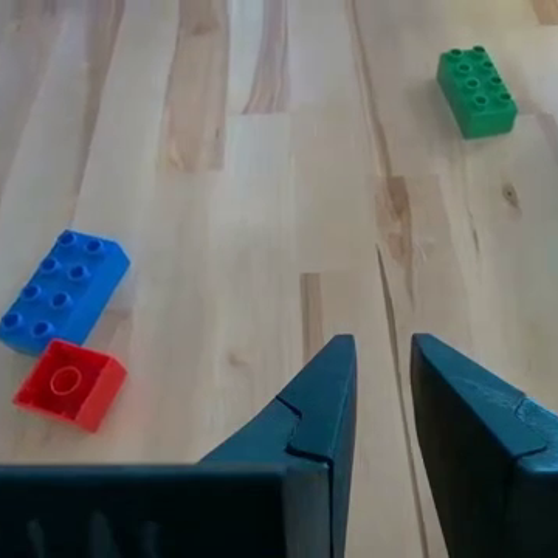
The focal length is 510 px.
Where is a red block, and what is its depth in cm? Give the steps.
Position in the image: (67, 389)
Opposite edges: (33, 370), (112, 397)
Size in pixels = sqrt((112 - 33)**2 + (397 - 370)**2) = 83 px
True size ~ 3.5 cm
Depth = focal length * true size / size in pixels = 510 * 3.5 / 83 = 21.5 cm
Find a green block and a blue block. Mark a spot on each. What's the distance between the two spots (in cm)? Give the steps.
Green block: pixel (470, 82), depth ~ 32.2 cm
Blue block: pixel (67, 292), depth ~ 24.3 cm
Offset in the image plane ~ 25.1 cm
Depth offset = 32.2 - 24.3 = 7.9 cm
Total distance = sqrt(offset in the image plane**2 + depth offset**2) = sqrt(25.1**2 + 7.9**2) = 26.3 cm
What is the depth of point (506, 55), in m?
0.37
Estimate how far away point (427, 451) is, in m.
0.09
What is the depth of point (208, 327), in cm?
25.6
